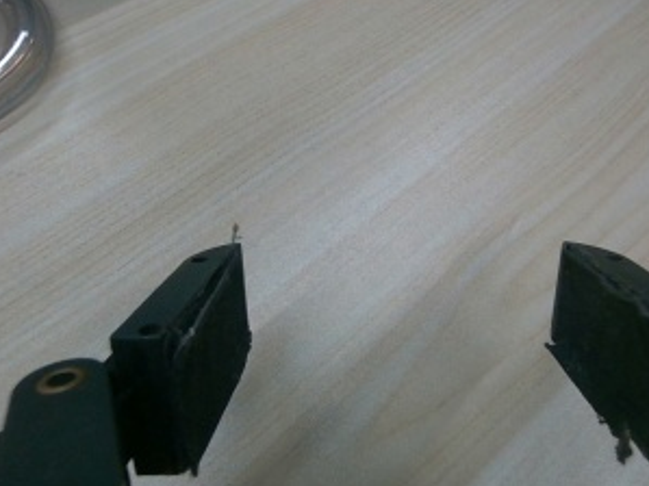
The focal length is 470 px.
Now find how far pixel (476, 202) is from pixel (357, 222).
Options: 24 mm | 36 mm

36 mm

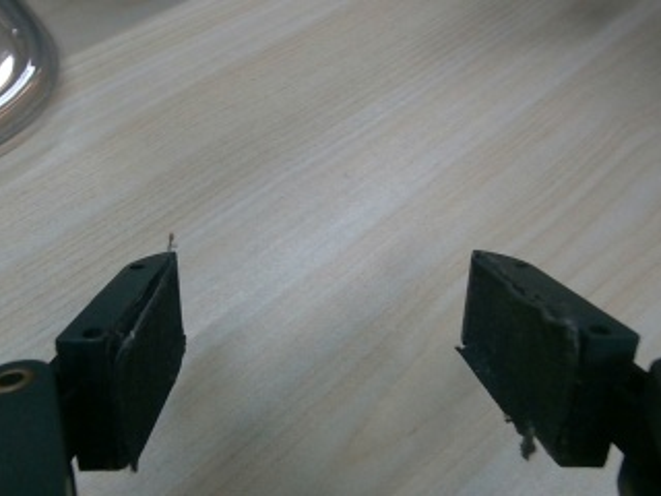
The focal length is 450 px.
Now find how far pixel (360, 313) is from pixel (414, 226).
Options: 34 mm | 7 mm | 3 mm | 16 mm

34 mm

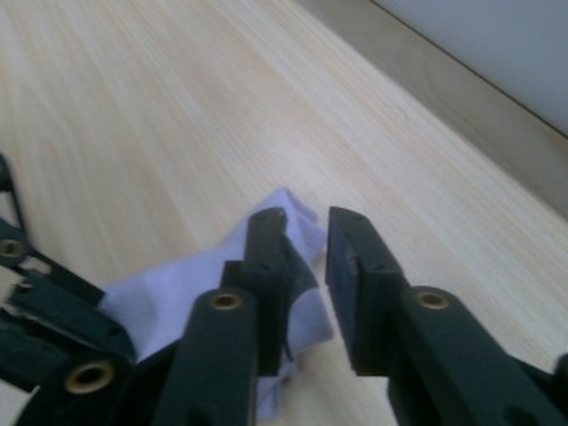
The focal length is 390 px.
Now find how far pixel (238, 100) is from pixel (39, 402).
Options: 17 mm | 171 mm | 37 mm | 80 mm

171 mm

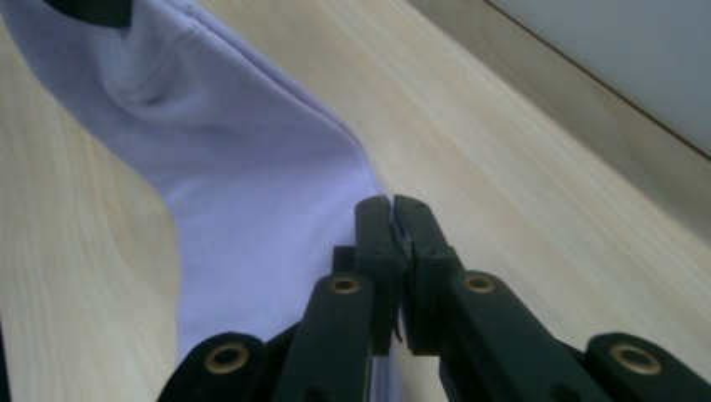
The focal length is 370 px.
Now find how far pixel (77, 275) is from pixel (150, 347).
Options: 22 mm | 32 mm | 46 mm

46 mm

